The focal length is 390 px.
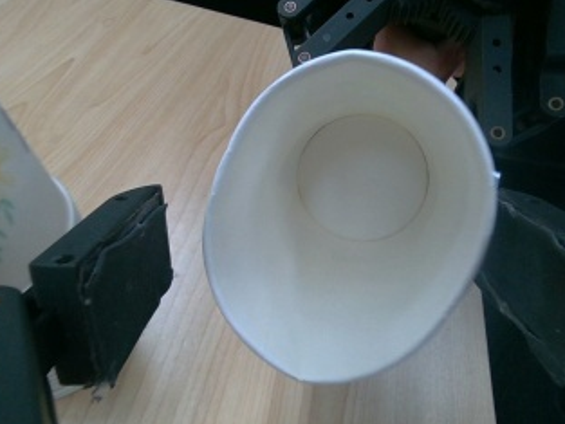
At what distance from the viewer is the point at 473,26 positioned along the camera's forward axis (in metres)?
0.140

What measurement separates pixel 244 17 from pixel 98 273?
1.724 ft

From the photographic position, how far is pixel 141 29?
41.8cm

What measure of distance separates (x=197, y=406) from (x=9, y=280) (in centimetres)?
12.3

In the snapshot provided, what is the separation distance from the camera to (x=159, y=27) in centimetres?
42.4

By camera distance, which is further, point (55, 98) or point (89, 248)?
point (55, 98)

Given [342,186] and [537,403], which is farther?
[537,403]

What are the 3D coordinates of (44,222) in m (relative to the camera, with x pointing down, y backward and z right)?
(0.004, -0.135, -0.081)

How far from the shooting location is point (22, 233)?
0.411 ft

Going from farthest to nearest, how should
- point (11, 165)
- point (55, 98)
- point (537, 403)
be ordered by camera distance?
1. point (55, 98)
2. point (537, 403)
3. point (11, 165)

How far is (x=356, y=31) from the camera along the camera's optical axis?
0.479 feet

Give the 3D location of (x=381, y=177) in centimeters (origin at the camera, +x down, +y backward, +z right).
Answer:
(-1.0, -11.8, 3.0)

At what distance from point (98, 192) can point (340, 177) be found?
222 millimetres

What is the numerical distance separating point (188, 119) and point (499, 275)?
30.7 cm

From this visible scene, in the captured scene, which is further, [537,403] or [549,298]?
[537,403]

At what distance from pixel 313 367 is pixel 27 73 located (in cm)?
38.6

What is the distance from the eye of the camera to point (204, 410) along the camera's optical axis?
20.7 cm

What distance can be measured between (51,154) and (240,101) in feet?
0.538

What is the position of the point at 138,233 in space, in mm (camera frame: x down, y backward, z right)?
(5, -83, -30)

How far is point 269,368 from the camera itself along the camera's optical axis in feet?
0.733

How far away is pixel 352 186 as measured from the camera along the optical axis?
0.122 meters

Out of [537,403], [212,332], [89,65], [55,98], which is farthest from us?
[89,65]

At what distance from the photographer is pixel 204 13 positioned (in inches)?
17.90
